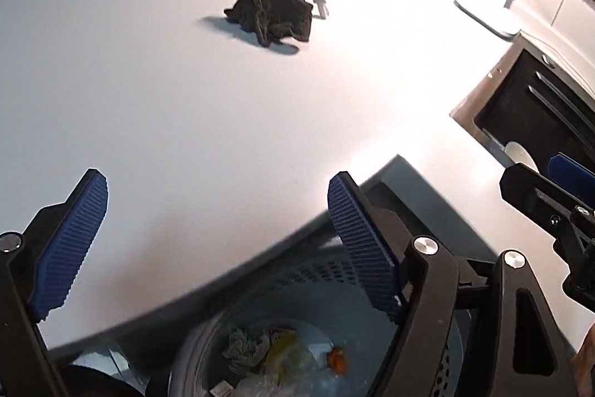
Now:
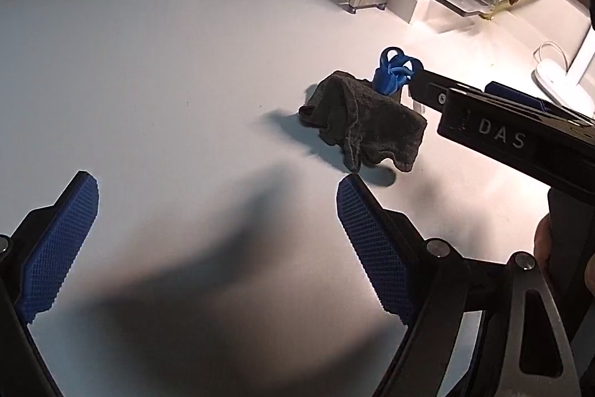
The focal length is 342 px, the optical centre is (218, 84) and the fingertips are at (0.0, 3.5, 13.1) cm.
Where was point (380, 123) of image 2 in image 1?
[279, 10]
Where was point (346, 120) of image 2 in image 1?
[254, 11]
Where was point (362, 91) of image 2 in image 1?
out of view
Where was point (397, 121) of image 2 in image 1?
[291, 7]
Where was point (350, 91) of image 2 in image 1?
out of view
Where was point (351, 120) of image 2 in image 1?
[257, 9]
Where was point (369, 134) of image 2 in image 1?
[273, 19]
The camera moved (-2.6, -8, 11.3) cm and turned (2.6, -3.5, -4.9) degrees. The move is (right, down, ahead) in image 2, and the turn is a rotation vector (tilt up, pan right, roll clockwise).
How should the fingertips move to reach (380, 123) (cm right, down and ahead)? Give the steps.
Match in image 1: (279, 10)
Lens distortion: too large to triangulate
Depth by eye ≈ 21.8 cm
Right of the camera ≈ 11.3 cm
Down from the camera ≈ 2.7 cm
Offset = (right, down, depth) - fingertips = (11.3, 2.7, 21.8) - (0.0, 3.5, 13.1) = (11.3, -0.8, 8.7) cm
Between the fingers? no
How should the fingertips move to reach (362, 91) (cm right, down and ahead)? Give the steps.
Match in image 1: out of view, so can't triangulate
Depth by eye ≈ 22.3 cm
Right of the camera ≈ 10.0 cm
Down from the camera ≈ 0.5 cm
Offset = (right, down, depth) - fingertips = (10.0, 0.5, 22.3) - (0.0, 3.5, 13.1) = (10.0, -3.0, 9.2) cm
Between the fingers? no
